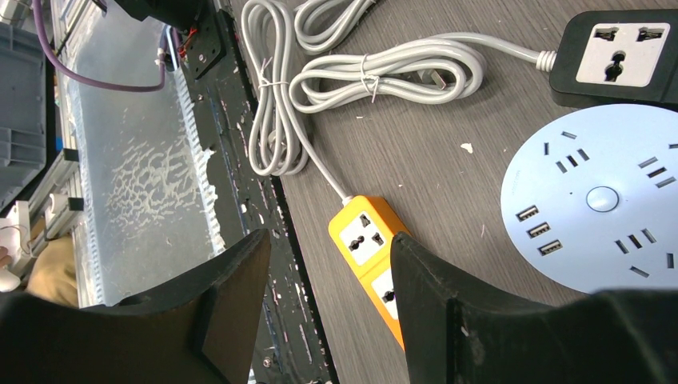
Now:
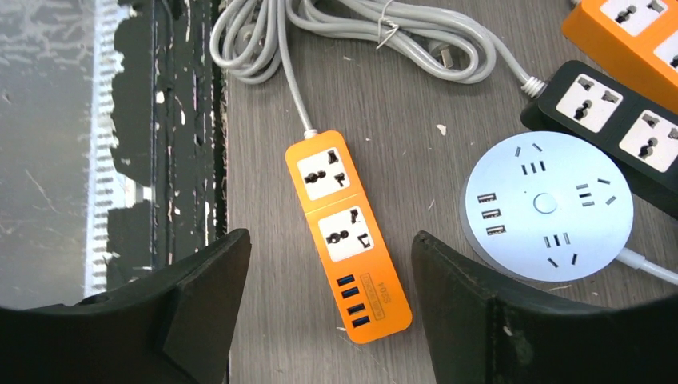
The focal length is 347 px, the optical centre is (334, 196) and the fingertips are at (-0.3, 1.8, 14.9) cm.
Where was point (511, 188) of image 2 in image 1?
[552, 193]
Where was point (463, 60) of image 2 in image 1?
[451, 77]
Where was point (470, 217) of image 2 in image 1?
[515, 240]
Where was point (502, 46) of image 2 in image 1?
[489, 40]
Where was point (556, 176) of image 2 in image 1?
[605, 161]
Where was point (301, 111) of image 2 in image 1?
[333, 184]
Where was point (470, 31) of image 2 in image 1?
[438, 52]
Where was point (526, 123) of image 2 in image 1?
[561, 102]
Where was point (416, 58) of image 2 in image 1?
[407, 95]
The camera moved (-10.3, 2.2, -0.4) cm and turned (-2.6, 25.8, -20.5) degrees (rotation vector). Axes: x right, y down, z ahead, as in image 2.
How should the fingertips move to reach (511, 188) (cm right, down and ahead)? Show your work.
Same point in image 1: (552, 193)
Lens distortion: small
Corrected for the turn = (552, 193) rotated by (2.6, -25.8, 20.5) degrees = (367, 219)
Disparity in x = 367 - 511 = -144 px
Pixels from centre = 367 - 334 = 33 px
Depth = (focal length * move right - pixels from centre * move ahead) / disparity = (347 * (-10.3) - 33 * (-0.4)) / (-144) = (-3574.1 - (-13.2)) / (-144) = -3560.9 / (-144) = 24.7 cm
Right of the camera = (x - centre x) * depth / focal length = (511 - 334) * 24.7 / 347 = 12.6 cm
Down from the camera = (y - centre y) * depth / focal length = (188 - 196) * 24.7 / 347 = -0.6 cm
Offset = (right, down, depth) - fingertips = (12.6, -0.6, 24.7) - (-0.3, 1.8, 14.9) = (12.9, -2.4, 9.8) cm
Between the fingers? no
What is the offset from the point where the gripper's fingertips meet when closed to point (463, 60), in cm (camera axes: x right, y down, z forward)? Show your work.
Same point in image 1: (451, 77)
Lens distortion: small
Corrected for the turn = (451, 77) rotated by (2.6, -25.8, 20.5) degrees = (329, 87)
Disparity in x = 329 - 463 = -134 px
Pixels from centre = 329 - 334 = -5 px
Depth = (focal length * move right - pixels from centre * move ahead) / disparity = (347 * (-10.3) - (-5) * (-0.4)) / (-134) = (-3574.1 - 2) / (-134) = -3576.1 / (-134) = 26.7 cm
Right of the camera = (x - centre x) * depth / focal length = (463 - 334) * 26.7 / 347 = 9.9 cm
Down from the camera = (y - centre y) * depth / focal length = (60 - 196) * 26.7 / 347 = -10.5 cm
Offset = (right, down, depth) - fingertips = (9.9, -10.5, 26.7) - (-0.3, 1.8, 14.9) = (10.2, -12.3, 11.8) cm
Between the fingers? no
